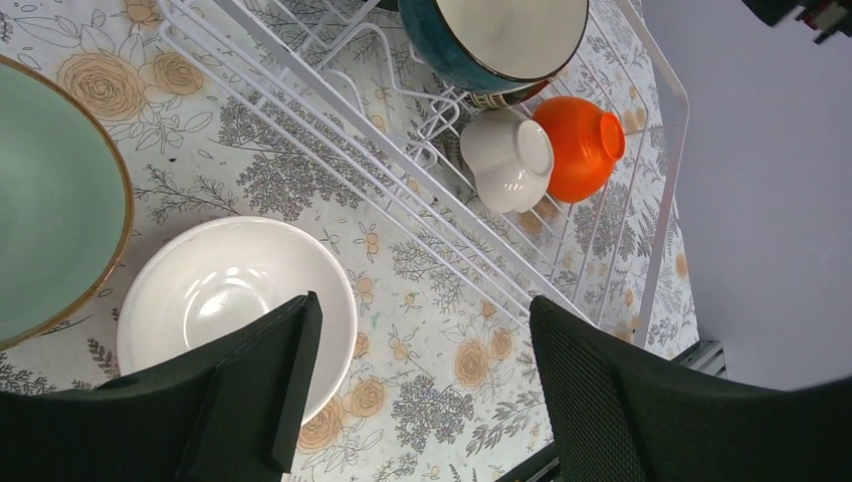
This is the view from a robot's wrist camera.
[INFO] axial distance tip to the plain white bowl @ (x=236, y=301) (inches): 2.5
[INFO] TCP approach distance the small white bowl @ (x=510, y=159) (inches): 7.8
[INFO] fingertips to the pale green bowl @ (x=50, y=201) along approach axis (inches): 2.4
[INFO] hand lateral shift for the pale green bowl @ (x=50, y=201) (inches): 6.8 left
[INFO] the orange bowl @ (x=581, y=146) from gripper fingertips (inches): 12.5
